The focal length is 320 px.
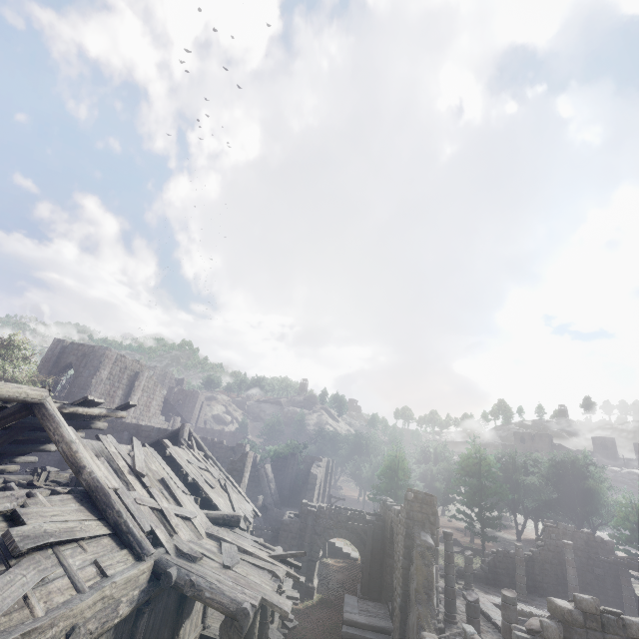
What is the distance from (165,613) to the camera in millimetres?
8125

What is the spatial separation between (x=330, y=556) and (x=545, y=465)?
112 ft

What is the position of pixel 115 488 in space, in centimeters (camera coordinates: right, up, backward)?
(-515, -427, -805)

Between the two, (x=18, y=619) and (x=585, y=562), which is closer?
(x=18, y=619)

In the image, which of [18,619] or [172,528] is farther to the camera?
[172,528]

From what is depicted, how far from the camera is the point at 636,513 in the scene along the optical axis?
2884 centimetres

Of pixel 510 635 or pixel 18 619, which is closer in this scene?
pixel 18 619

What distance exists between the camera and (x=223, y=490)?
558 inches

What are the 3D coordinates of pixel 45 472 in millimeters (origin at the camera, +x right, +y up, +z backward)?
(-11688, -6536, -13625)

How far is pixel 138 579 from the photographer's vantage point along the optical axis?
682cm

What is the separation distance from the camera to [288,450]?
4341 centimetres

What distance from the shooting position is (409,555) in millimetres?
13445

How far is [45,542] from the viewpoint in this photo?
5531 mm

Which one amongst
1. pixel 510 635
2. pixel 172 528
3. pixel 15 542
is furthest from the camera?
pixel 510 635

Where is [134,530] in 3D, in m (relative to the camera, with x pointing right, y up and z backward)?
(-4.33, -4.93, -7.46)

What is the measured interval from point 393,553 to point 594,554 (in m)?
19.8

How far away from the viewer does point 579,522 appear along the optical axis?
1609 inches

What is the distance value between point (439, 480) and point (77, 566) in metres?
53.6

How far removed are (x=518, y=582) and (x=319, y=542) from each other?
14324 millimetres

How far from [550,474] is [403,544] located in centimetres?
4765

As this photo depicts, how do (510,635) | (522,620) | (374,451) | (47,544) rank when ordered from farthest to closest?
(374,451)
(522,620)
(510,635)
(47,544)

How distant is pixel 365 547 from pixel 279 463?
77.0ft

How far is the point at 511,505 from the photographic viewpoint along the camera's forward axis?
5041 cm
